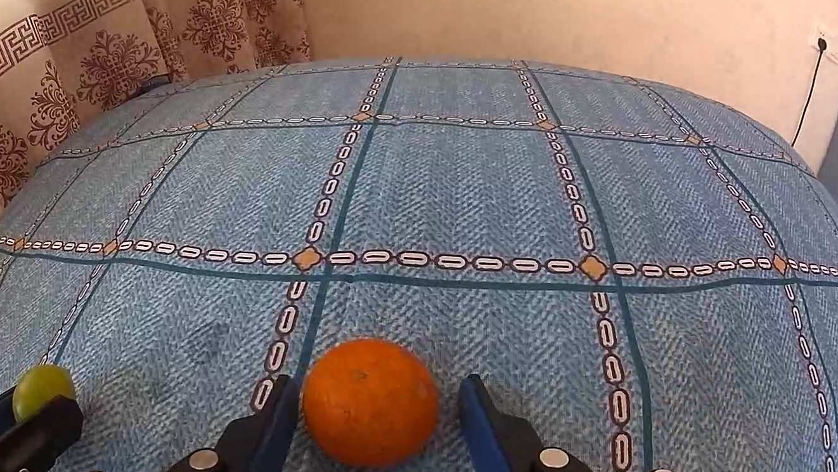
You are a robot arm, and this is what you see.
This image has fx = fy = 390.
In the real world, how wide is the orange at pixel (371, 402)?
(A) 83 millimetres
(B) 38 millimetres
(B) 38 millimetres
